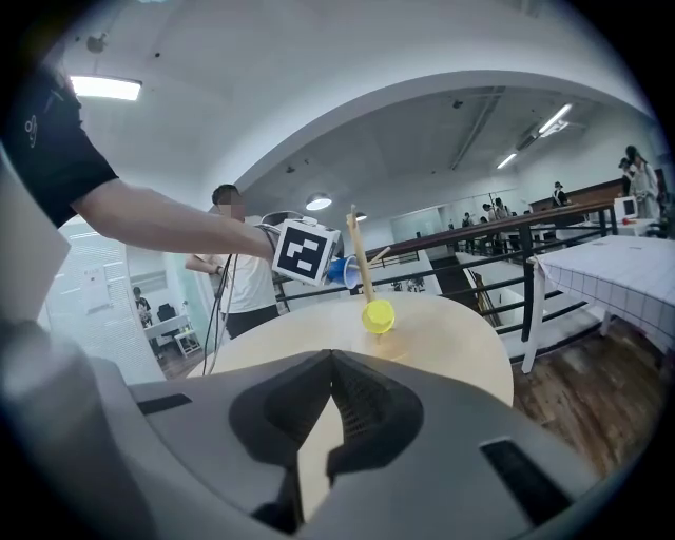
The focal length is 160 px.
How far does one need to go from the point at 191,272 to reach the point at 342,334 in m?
2.475

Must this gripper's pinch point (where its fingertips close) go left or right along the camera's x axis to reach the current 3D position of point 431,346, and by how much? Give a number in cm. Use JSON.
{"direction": "right", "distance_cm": 23.4}

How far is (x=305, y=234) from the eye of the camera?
0.608ft

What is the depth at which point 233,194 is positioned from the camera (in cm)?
91.6

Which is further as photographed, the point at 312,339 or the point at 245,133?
the point at 245,133

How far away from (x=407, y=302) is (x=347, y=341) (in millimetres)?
326

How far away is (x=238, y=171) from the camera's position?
1.406 meters

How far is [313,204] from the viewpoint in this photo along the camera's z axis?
2.879 metres

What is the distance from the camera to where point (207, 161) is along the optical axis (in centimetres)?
172.1

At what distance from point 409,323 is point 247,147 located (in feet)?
6.886

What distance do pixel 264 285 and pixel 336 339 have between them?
0.779 meters

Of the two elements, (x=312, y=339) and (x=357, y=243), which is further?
(x=312, y=339)

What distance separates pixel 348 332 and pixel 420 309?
27.1 centimetres

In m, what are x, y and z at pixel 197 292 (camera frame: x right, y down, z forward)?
(-1.950, 0.301, 1.841)

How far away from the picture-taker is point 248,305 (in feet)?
3.266

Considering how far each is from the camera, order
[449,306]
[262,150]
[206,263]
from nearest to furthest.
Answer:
[449,306], [206,263], [262,150]

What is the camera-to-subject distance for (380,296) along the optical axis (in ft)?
2.639

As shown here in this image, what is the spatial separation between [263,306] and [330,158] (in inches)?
144.04

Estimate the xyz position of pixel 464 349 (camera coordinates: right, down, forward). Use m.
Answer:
(0.278, 0.168, 0.265)

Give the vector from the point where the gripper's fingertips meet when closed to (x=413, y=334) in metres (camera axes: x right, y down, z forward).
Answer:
(0.222, 0.120, 0.285)

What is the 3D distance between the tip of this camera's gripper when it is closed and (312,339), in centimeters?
46.8

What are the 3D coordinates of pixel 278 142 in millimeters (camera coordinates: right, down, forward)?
(-498, -1145, 1146)

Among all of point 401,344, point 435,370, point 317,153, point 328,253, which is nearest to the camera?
point 328,253

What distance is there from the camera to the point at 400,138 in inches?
116.96

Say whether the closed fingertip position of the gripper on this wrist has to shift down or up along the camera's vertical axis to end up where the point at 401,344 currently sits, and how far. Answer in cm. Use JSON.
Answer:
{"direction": "down", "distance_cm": 13.3}

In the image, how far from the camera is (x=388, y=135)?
2836 mm

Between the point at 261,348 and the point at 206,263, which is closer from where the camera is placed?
the point at 261,348
